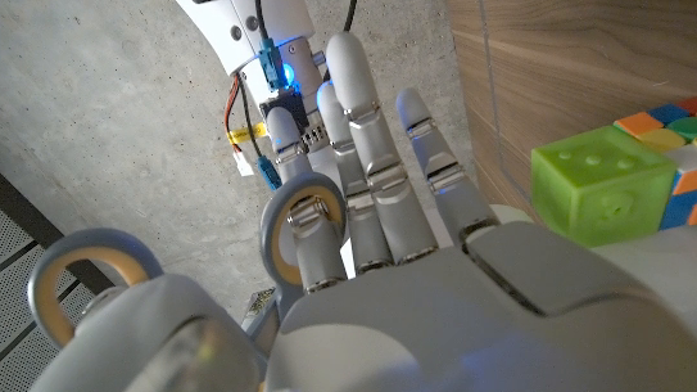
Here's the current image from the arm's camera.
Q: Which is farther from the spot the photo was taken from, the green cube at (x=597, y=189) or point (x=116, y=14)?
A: point (x=116, y=14)
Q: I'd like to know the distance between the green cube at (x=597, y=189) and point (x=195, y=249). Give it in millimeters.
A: 1217
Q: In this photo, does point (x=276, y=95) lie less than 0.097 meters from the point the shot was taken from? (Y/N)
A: N
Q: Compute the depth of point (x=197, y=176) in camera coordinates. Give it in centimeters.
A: 94.9
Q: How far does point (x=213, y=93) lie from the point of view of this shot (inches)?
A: 32.0
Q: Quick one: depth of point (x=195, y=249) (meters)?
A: 1.111
